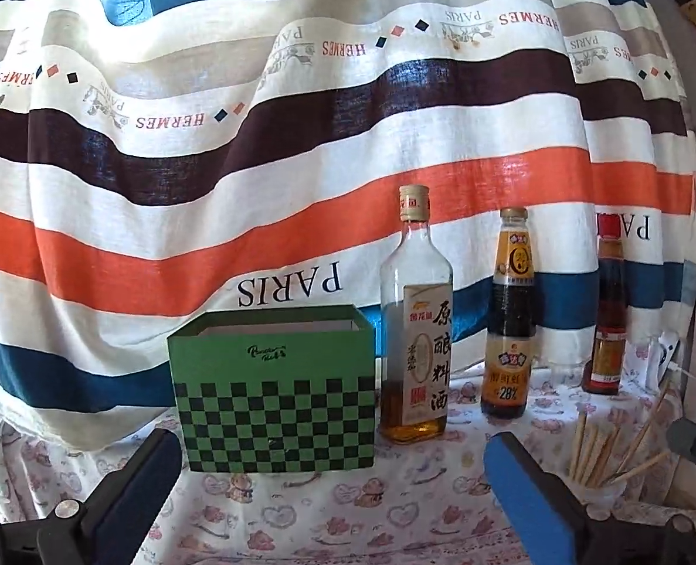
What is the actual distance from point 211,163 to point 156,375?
0.242 meters

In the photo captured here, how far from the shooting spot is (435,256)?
0.342 metres

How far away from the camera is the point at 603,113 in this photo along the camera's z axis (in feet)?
1.272

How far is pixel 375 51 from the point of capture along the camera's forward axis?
1.227 feet

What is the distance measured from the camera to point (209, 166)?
0.369 m

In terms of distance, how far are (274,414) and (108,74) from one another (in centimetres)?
45.6

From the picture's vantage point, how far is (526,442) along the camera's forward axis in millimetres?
340

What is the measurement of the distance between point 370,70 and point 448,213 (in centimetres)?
19.5

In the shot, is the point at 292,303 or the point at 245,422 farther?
the point at 292,303

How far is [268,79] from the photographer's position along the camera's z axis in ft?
1.006

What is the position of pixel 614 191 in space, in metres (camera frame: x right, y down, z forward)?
(0.384, -0.145, 0.405)

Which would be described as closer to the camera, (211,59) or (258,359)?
(258,359)

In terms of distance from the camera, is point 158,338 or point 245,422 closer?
point 245,422

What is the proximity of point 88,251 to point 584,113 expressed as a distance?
670 mm

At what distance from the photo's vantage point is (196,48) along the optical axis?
0.342 metres

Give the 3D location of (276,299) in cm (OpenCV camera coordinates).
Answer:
(-8.0, 1.9, 40.1)

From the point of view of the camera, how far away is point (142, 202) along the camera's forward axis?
0.361 m
